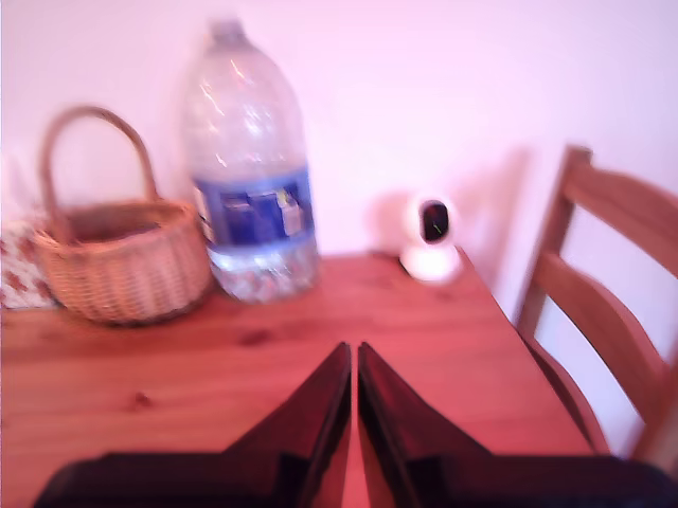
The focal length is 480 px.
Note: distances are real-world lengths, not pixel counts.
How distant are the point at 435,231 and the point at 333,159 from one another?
187 mm

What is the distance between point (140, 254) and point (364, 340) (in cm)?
28.9

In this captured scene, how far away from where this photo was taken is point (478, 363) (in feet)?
1.675

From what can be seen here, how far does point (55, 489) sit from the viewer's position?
0.053 m

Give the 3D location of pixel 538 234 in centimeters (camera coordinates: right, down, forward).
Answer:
(31.1, -3.6, 77.7)

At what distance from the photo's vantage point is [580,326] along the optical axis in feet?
1.933

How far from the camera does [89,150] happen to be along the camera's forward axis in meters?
0.691

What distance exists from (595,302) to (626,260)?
258 millimetres

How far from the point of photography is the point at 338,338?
570mm

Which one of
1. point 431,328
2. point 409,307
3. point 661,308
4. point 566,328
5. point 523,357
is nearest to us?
point 523,357

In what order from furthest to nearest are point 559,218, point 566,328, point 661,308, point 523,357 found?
1. point 661,308
2. point 566,328
3. point 559,218
4. point 523,357

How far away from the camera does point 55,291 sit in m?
0.628

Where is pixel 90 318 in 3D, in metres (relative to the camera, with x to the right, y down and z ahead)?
(-0.330, 0.079, 0.623)

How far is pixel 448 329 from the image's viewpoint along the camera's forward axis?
570mm

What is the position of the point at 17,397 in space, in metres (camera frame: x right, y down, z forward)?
(-0.352, 0.151, 0.514)

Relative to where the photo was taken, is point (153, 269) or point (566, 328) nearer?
point (153, 269)

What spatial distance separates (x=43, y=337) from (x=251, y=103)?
0.401 meters

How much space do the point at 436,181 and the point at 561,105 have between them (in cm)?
20.1

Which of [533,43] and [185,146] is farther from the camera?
[533,43]

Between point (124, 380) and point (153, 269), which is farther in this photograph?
point (153, 269)

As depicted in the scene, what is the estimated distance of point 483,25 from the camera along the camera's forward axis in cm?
63.1

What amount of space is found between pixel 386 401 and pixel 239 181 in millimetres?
516

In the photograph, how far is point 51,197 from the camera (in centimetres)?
56.5
